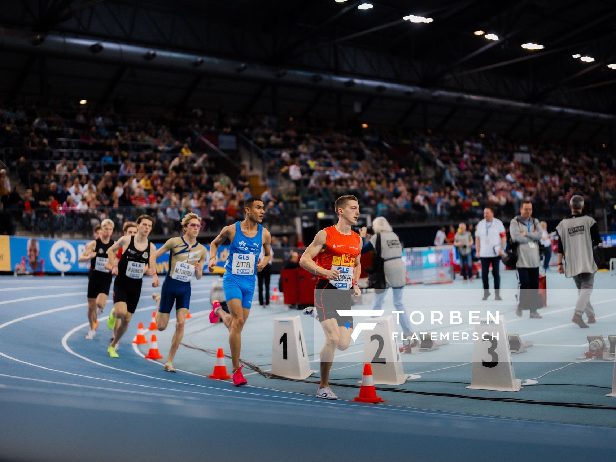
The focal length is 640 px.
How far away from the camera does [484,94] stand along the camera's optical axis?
42355 millimetres

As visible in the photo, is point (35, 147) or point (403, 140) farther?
point (403, 140)

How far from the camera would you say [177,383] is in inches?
265

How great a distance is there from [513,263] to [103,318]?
8.79 meters

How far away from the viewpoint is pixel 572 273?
9376 millimetres

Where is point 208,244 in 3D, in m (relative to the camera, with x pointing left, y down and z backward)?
(3.41, 0.46, -22.05)

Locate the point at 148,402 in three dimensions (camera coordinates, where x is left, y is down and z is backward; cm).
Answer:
(51, 55, -205)

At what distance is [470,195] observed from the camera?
34135mm

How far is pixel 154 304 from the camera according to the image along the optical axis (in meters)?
17.2

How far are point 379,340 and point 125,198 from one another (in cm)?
1673

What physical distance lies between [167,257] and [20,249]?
446 cm

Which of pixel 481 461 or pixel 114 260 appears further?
pixel 114 260

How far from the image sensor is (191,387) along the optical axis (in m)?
6.37

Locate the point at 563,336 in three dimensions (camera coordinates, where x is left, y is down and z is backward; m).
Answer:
(-3.64, 1.51, -9.10)

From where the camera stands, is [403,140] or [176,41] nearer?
[176,41]

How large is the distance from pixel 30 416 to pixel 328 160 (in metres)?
30.7

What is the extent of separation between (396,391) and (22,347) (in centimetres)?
566

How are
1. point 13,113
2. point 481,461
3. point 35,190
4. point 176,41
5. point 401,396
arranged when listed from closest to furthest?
point 481,461 → point 401,396 → point 35,190 → point 13,113 → point 176,41

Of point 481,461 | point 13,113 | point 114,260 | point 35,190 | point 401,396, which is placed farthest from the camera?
point 13,113

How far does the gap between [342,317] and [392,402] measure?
93 cm

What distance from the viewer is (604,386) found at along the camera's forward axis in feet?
20.0

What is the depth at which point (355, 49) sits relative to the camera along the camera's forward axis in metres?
37.0

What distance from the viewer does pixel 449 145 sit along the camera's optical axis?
1621 inches
